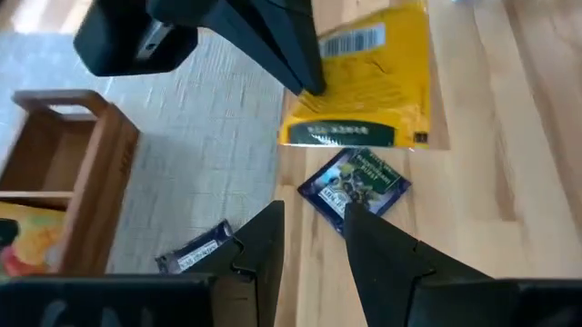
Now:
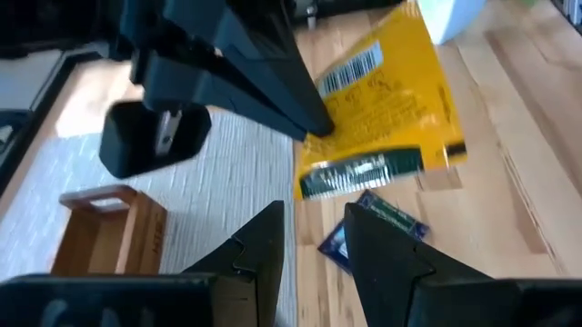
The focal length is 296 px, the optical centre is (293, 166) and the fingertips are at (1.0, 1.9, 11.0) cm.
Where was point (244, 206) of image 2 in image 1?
[225, 137]
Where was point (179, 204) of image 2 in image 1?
[154, 126]
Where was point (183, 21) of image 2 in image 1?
out of view
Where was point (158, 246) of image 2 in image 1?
[126, 167]
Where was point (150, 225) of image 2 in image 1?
[119, 144]
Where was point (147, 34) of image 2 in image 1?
out of view
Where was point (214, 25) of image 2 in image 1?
out of view
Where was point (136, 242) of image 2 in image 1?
[101, 159]
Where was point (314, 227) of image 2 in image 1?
[295, 169]
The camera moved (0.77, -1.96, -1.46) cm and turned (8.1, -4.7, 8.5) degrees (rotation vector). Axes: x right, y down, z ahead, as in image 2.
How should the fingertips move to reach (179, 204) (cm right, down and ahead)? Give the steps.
Match in image 1: (154, 126)
Lens distortion: small
Corrected for the turn = (154, 126) rotated by (-8.1, 4.7, -8.5) degrees = (182, 187)
Shift in y = 187 − 204 = -17 px
Pixels from centre = 187 − 166 = 21 px
Depth = (focal length × move down − pixels from centre × move ahead) ÷ shift = (296 × (-1.96) − 21 × (-1.46)) ÷ (-17) = (-580.16 − (-30.66)) ÷ (-17) = -549.5 ÷ (-17) = 32.3 cm
Right of the camera ≈ -12.5 cm
Down from the camera ≈ 4.3 cm
Offset = (right, down, depth) − fingertips = (-12.5, 4.3, 32.3) − (1.0, 1.9, 11.0) = (-13.5, 2.4, 21.3) cm
Is that point where the fingertips would close? no
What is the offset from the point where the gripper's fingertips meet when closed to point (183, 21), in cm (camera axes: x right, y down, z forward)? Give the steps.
Match in image 1: out of view, so can't triangulate
Depth by eye ≈ 11.1 cm
Right of the camera = (x − centre x) × depth ÷ focal length = (183 − 293) × 11.1 ÷ 296 = -4.1 cm
Down from the camera = (y − centre y) × depth ÷ focal length = (21 − 166) × 11.1 ÷ 296 = -5.4 cm
Offset = (right, down, depth) − fingertips = (-4.1, -5.4, 11.1) − (1.0, 1.9, 11.0) = (-5.1, -7.3, 0.1) cm
Is that point where the fingertips would close? no
